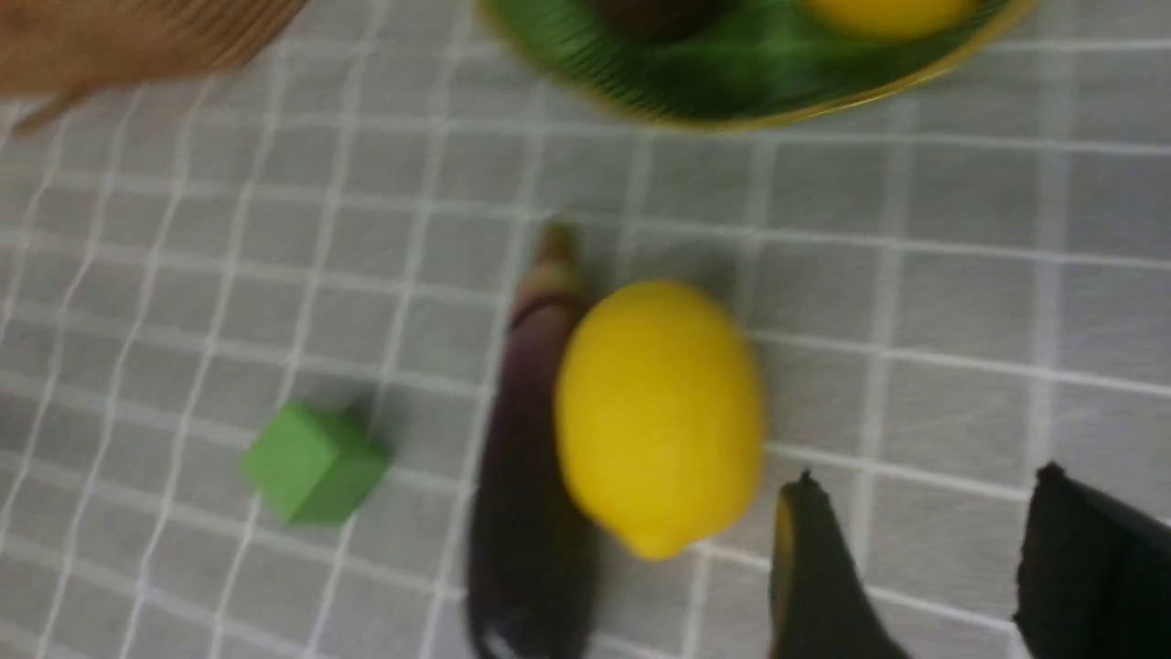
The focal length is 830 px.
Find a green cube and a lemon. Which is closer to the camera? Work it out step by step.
Green cube: pixel (315, 465), depth: about 31.6 cm
Lemon: pixel (660, 408), depth: about 24.4 cm
Comparison: 24.4 < 31.6
Closer: lemon
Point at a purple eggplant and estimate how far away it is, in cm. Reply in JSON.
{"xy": [531, 545], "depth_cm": 26.4}
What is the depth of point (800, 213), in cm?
31.3
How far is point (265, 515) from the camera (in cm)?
36.6
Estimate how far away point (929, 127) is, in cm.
30.4
